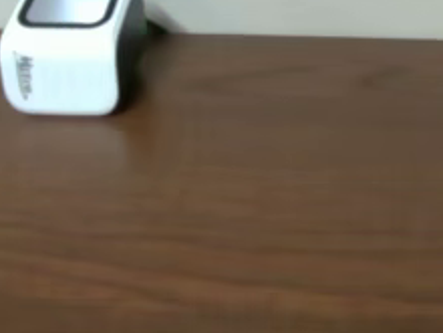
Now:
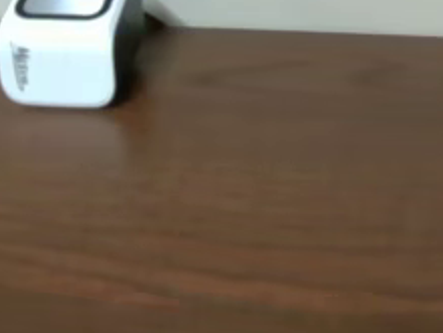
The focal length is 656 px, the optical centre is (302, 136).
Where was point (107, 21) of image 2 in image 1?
[110, 28]
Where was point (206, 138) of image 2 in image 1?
[209, 144]
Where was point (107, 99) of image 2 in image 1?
[111, 107]
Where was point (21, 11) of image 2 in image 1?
[23, 20]
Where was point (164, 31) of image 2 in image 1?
[166, 38]
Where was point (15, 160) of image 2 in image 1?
[19, 168]
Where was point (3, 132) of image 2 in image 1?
[7, 140]
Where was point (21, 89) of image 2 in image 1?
[24, 98]
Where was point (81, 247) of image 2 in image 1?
[87, 254]
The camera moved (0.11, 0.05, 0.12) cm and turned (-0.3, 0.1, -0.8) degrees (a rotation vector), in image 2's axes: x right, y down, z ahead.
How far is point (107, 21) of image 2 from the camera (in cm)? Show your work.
Same point in image 1: (110, 28)
Lens distortion: small
Without the rotation = (110, 28) rotated by (0.3, -0.1, 0.8) degrees = (110, 22)
Disparity in x = 110 − 107 = 3 px, too small to triangulate
Depth by eye ≈ 45.3 cm
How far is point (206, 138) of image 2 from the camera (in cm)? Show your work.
Same point in image 1: (209, 144)
Lens distortion: small
Without the rotation = (209, 144) rotated by (0.3, -0.1, 0.8) degrees = (208, 139)
Disparity in x = 208 − 206 = 2 px, too small to triangulate
Depth by eye ≈ 44.2 cm
